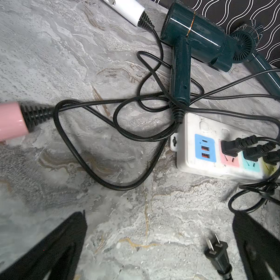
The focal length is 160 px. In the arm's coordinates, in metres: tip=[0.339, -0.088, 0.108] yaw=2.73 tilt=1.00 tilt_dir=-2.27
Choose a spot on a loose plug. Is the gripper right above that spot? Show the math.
Loose plug: at (216, 249)
Spot straight below the gripper: (125, 219)
Error right in the picture ≈ 0.111 m
Error up in the picture ≈ -0.031 m
Picture right, in the arm's axes = (cos(yaw), sin(yaw)) = (cos(2.73), sin(2.73)) = (-0.916, 0.400)
Picture up, in the arm's axes = (-sin(yaw), cos(yaw)) = (-0.400, -0.916)
Move = error right × picture right + error up × picture up = 0.111 × (-0.916, 0.400) + (-0.031) × (-0.400, -0.916) = (-0.089, 0.073) m
New position = tip + move = (0.339, -0.088) + (-0.089, 0.073) = (0.250, -0.015) m
Length of the move = √((-0.089)² + 0.073²) = 0.115 m
Lined up (within 0.02 m)? 0.115 ≥ 0.02, so no
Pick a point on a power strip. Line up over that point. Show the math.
Power strip: at (206, 150)
Spot straight below the gripper: (125, 219)
Error right in the picture ≈ 0.098 m
Error up in the picture ≈ 0.080 m
Picture right, in the arm's axes = (cos(yaw), sin(yaw)) = (cos(2.73), sin(2.73)) = (-0.916, 0.400)
Picture up, in the arm's axes = (-sin(yaw), cos(yaw)) = (-0.400, -0.916)
Move = error right × picture right + error up × picture up = 0.098 × (-0.916, 0.400) + 0.080 × (-0.400, -0.916) = (-0.122, -0.034) m
New position = tip + move = (0.339, -0.088) + (-0.122, -0.034) = (0.217, -0.122) m
Length of the move = √((-0.122)² + (-0.034)²) = 0.127 m
Already lined up (within 0.02 m)? 0.127 ≥ 0.02, so no
